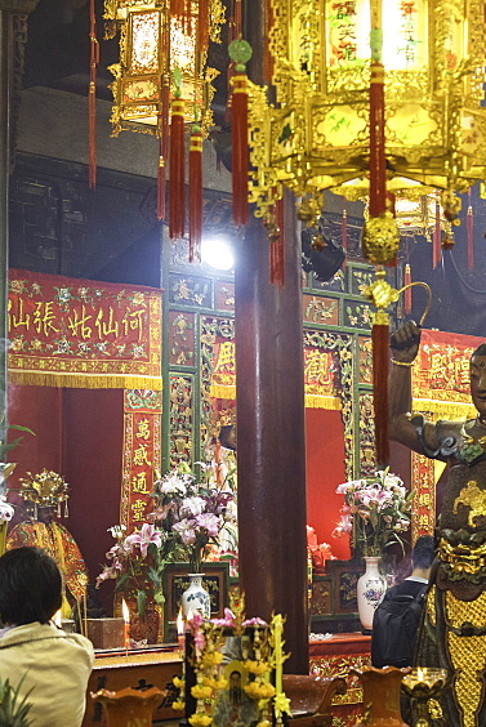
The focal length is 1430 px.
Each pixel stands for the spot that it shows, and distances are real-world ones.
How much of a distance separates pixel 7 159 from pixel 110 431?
2.45 m

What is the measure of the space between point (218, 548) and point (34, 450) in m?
1.65

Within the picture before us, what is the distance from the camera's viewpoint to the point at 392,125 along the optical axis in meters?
3.20

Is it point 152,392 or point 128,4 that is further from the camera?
point 152,392

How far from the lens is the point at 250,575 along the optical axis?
4.56m

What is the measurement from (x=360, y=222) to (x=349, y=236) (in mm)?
133

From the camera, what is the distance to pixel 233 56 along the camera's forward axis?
337 cm

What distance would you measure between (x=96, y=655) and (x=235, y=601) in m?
1.34

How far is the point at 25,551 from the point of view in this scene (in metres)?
2.75

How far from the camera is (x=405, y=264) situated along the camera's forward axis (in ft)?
32.8

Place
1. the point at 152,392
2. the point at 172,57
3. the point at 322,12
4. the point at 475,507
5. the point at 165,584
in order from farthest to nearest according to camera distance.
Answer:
the point at 152,392 > the point at 165,584 > the point at 172,57 > the point at 475,507 > the point at 322,12

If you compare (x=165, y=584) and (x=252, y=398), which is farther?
(x=165, y=584)

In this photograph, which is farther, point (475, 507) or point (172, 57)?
point (172, 57)

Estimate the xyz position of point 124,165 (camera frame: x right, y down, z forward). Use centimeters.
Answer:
(-77, -129, 934)

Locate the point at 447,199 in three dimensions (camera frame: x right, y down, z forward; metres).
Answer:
(0.49, -0.40, 3.45)

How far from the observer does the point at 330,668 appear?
21.8ft

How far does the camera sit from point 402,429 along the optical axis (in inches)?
173

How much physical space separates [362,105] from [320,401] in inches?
252

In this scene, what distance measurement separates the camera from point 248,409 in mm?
4611

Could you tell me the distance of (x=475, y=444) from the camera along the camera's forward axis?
421 cm

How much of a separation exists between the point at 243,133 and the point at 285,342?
144cm

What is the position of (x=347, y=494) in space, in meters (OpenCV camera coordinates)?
(0.58, 0.73, 8.01)

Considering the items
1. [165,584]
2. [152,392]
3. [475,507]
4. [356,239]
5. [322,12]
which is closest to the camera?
[322,12]
